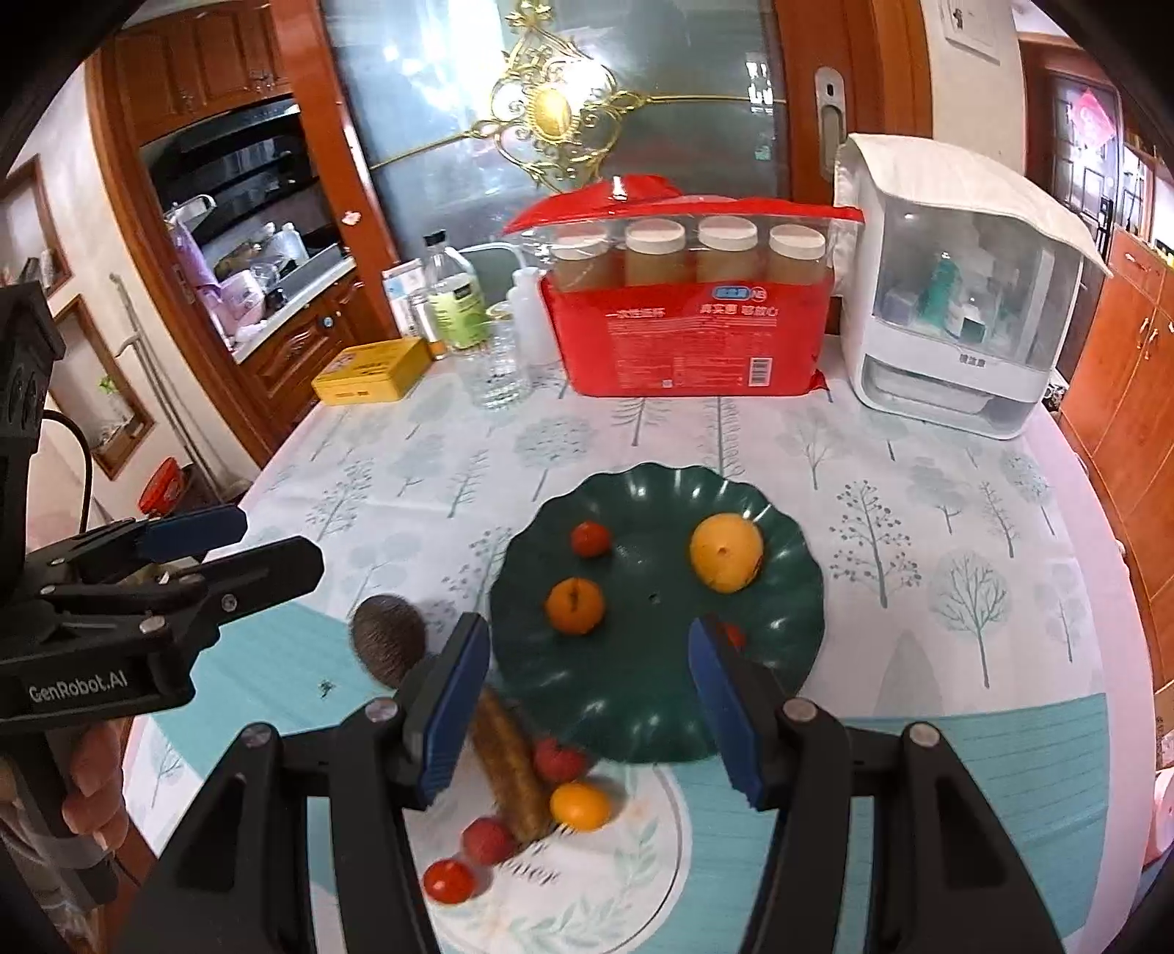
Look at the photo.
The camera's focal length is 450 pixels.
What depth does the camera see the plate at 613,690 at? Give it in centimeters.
28.7
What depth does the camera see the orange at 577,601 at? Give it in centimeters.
29.8
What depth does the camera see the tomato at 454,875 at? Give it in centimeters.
19.7
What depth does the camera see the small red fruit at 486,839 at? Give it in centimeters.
20.9
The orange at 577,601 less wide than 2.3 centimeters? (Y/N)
N
